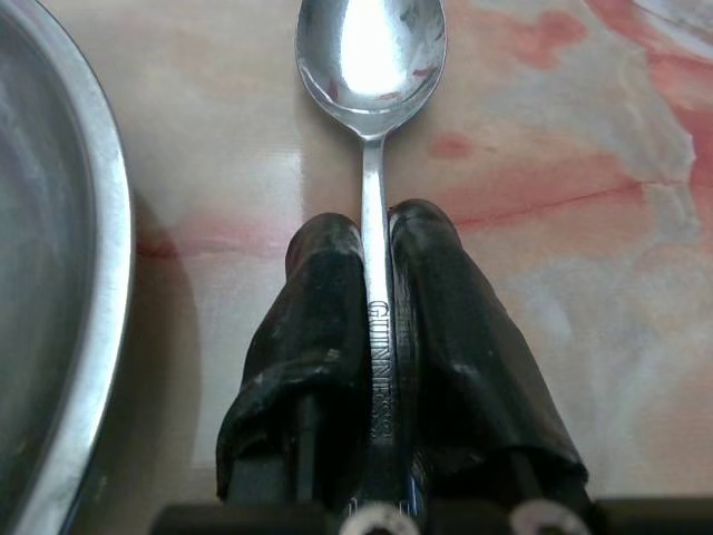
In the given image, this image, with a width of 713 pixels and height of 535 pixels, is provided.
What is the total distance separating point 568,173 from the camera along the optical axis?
0.405ft

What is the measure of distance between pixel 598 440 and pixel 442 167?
0.236 ft

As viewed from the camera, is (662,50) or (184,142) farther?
(662,50)

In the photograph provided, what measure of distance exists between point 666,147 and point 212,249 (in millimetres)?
131

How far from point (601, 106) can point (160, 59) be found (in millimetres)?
131

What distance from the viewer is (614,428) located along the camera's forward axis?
0.091 metres

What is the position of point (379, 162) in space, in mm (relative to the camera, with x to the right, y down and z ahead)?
(6, -25, 111)

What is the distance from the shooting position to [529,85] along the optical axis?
0.138 m

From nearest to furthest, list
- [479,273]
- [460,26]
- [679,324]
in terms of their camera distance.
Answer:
[479,273]
[679,324]
[460,26]

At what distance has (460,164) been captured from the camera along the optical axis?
11.9cm

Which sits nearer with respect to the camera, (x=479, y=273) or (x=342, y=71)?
(x=479, y=273)

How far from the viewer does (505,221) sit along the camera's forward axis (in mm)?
113

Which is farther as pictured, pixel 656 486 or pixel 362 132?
pixel 362 132

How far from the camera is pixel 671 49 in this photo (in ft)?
0.517

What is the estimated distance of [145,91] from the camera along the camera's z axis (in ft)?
0.395

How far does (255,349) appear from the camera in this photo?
0.063 meters

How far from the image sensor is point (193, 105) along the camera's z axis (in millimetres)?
119

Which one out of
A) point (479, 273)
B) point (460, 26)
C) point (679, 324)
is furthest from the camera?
point (460, 26)

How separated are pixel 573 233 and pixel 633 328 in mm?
26

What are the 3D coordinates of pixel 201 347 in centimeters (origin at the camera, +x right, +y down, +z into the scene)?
(-3.1, 1.7, 9.0)

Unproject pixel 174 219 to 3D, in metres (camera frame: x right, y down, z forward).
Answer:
(-0.042, -0.010, 0.103)

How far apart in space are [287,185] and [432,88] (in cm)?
4.8

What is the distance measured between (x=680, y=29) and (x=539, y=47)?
0.209 ft
